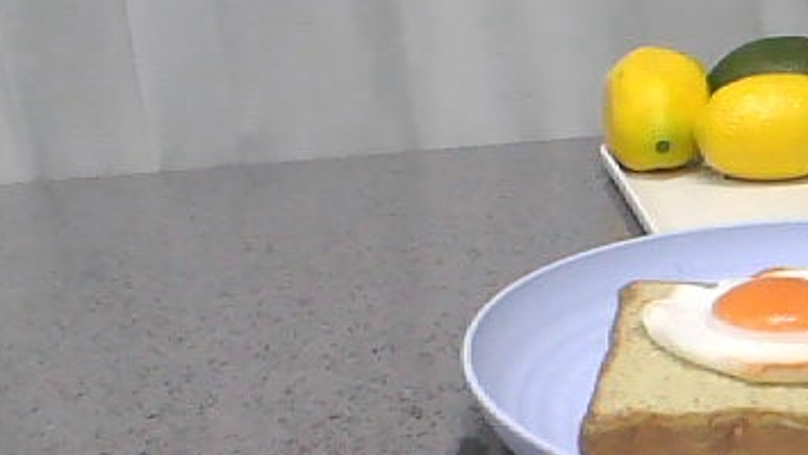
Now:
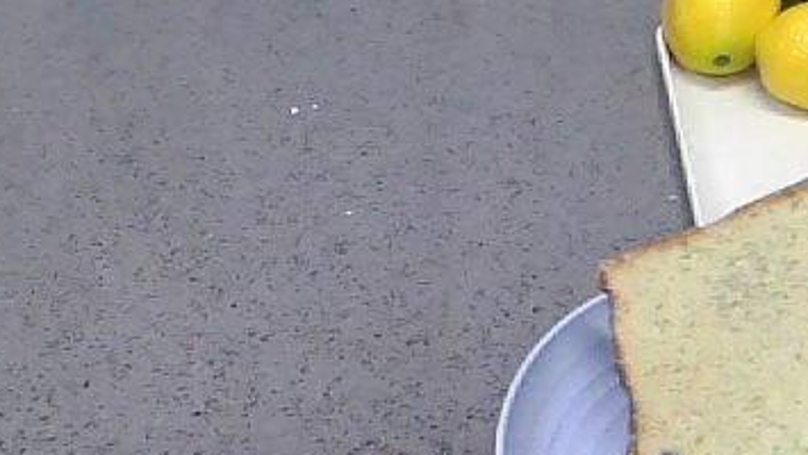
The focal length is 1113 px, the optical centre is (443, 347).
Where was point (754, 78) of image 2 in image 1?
[698, 165]
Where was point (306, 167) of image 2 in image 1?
[269, 263]
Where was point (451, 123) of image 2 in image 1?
[411, 226]
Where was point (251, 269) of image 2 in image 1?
[212, 326]
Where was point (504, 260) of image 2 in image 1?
[468, 294]
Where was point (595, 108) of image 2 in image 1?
[549, 203]
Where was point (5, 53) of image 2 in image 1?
out of view
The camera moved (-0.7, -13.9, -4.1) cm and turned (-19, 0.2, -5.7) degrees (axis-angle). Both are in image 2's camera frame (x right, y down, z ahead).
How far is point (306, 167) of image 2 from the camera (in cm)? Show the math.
In image 1: (269, 263)
Lens distortion: small
With the camera's turn undone = (269, 263) rotated by (19, -0.2, 5.7) degrees = (279, -152)
Shift in y = -152 - 167 = -319 px
Pixels from centre = -152 - 347 = -499 px
Depth = (focal length × move down - pixels from centre × move ahead) / shift = (1113 × (-13.9) - (-499) × (-4.1)) / (-319) = (-15470.7 - 2045.9) / (-319) = -17516.6 / (-319) = 54.9 cm
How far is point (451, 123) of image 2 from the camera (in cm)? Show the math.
In image 1: (411, 226)
Lens distortion: small
With the camera's turn undone = (411, 226) rotated by (19, -0.2, 5.7) degrees = (437, -179)
Shift in y = -179 - 123 = -302 px
Pixels from centre = -179 - 347 = -526 px
Depth = (focal length × move down - pixels from centre × move ahead) / shift = (1113 × (-13.9) - (-526) × (-4.1)) / (-302) = (-15470.7 - 2156.6) / (-302) = -17627.3 / (-302) = 58.4 cm
